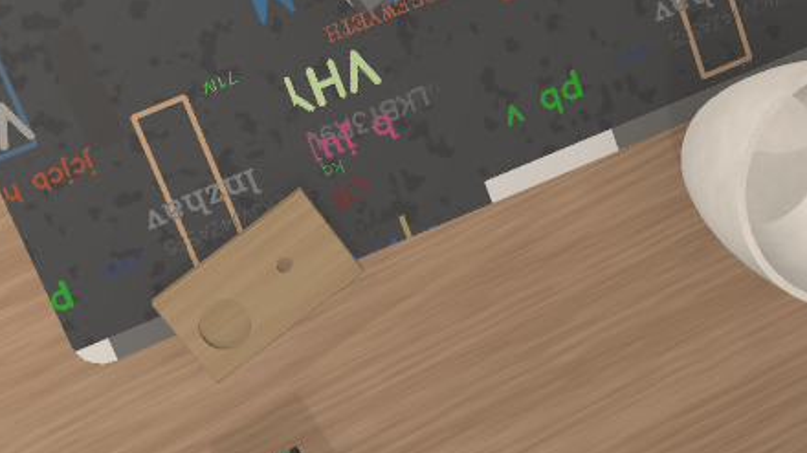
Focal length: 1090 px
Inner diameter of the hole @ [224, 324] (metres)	0.02 m
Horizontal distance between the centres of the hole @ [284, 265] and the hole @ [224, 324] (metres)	0.03 m
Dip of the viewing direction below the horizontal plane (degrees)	74°
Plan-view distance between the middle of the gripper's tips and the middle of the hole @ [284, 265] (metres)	0.05 m
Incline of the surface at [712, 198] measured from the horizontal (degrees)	83°
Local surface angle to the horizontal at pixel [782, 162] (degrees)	0°
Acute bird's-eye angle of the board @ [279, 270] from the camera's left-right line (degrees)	36°
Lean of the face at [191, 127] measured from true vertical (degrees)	90°
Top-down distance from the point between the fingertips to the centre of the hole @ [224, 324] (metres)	0.07 m
